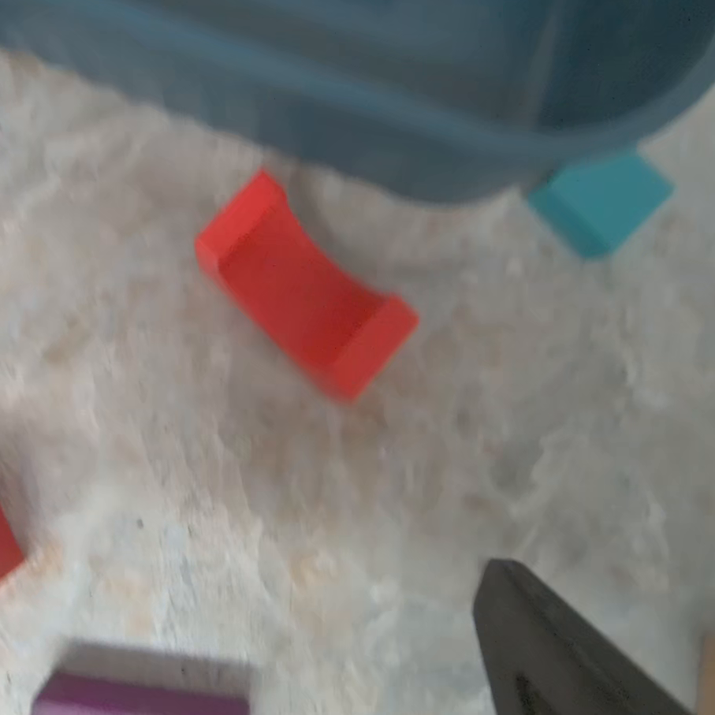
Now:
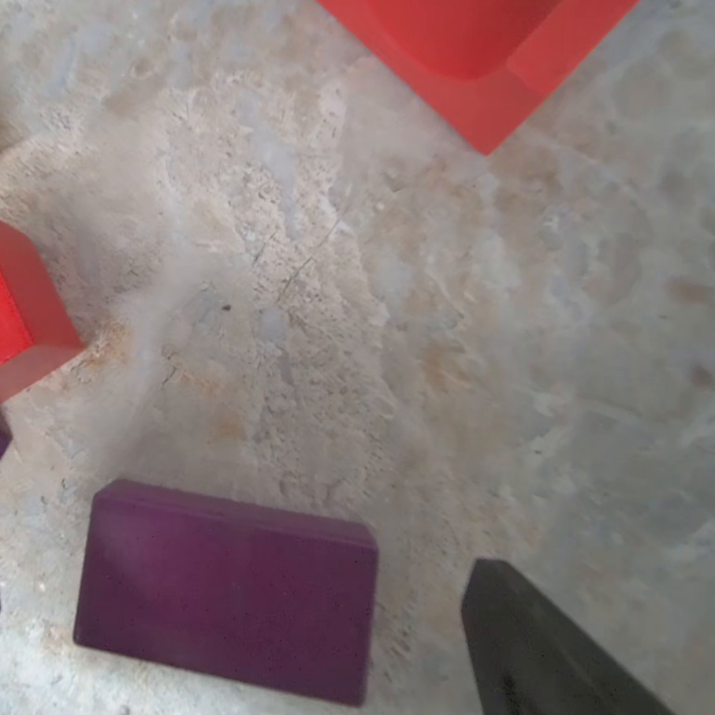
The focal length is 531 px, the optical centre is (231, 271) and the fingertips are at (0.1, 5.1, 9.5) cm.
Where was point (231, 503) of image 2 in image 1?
[143, 690]
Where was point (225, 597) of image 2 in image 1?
out of view
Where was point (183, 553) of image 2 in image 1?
out of view
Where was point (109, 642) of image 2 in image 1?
out of view
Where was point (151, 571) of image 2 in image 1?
out of view
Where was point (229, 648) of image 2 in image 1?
out of view
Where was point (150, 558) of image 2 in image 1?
out of view
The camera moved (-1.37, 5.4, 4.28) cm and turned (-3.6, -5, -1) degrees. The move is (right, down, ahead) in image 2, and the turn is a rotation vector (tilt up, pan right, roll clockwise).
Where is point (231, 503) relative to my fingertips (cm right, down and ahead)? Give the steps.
In image 1: (143, 690)
Lens distortion: small, but non-square pixels can throw off triangulation
Estimated depth ≈ 11.8 cm
Right of the camera ≈ 0.0 cm
Down from the camera ≈ 4.8 cm
From the fingertips = (right, down, depth) − fingertips = (0.0, 4.8, 11.8) − (0.1, 5.1, 9.5) = (-0.1, -0.3, 2.3) cm
If I closed now, would that point be between the fingertips? no
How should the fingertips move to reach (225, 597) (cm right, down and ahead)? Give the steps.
In image 1: out of view, so can't triangulate
Estimated depth ≈ 10.1 cm
Right of the camera ≈ -0.1 cm
Down from the camera ≈ 5.8 cm
From the fingertips = (right, down, depth) − fingertips = (-0.1, 5.8, 10.1) − (0.1, 5.1, 9.5) = (-0.2, 0.7, 0.6) cm
If I closed now, would that point be between the fingertips? yes
